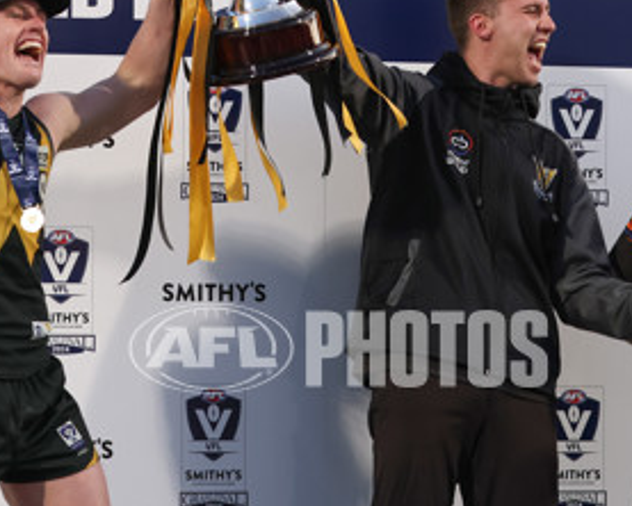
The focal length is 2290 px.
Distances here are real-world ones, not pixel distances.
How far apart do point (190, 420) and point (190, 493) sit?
0.65 ft

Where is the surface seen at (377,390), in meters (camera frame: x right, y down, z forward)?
(0.16, 0.36, 5.98)

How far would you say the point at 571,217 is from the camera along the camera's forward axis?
603 centimetres

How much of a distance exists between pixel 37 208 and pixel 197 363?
0.89 metres

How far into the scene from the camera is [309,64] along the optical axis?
18.7ft

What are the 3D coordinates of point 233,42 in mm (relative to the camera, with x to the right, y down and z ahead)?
(-206, -530, 5796)

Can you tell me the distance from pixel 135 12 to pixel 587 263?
139 centimetres

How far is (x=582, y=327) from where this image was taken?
592cm

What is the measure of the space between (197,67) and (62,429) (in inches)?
39.2

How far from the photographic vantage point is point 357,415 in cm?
633

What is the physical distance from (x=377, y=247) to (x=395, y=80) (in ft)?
1.43

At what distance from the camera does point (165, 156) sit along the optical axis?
246 inches

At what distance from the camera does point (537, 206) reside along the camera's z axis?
5.99 metres

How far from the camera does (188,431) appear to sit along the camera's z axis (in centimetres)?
622

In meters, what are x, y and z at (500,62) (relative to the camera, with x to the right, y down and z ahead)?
(0.48, -0.50, 6.02)

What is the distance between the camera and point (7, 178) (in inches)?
217

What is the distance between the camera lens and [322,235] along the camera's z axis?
6336mm

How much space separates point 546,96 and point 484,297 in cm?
82
